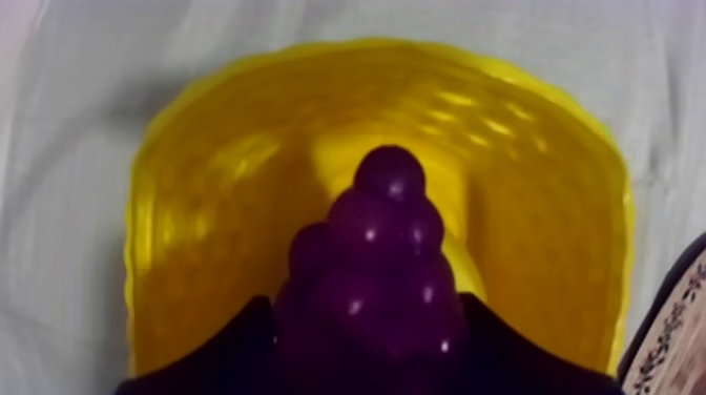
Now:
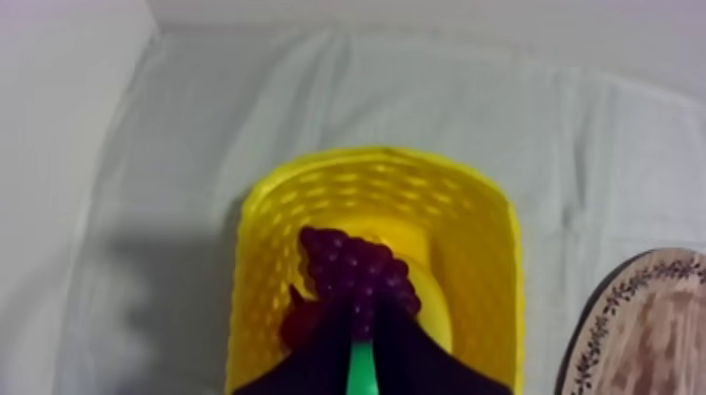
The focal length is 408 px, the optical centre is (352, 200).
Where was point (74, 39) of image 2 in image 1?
out of view
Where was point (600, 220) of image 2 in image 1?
[694, 166]
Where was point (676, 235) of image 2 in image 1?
out of view
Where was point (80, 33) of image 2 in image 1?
out of view
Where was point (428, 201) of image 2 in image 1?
[473, 127]
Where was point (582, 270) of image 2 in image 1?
[666, 236]
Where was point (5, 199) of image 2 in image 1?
out of view
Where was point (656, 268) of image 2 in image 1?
out of view
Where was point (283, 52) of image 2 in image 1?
out of view
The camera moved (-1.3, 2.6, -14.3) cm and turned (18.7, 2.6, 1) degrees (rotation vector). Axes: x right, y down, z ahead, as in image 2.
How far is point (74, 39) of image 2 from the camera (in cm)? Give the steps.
In image 1: out of view, so can't triangulate
Estimated depth ≈ 34.8 cm
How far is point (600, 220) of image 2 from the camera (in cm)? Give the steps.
In image 1: (694, 166)
Lens distortion: too large to triangulate
Estimated depth ≈ 39.0 cm
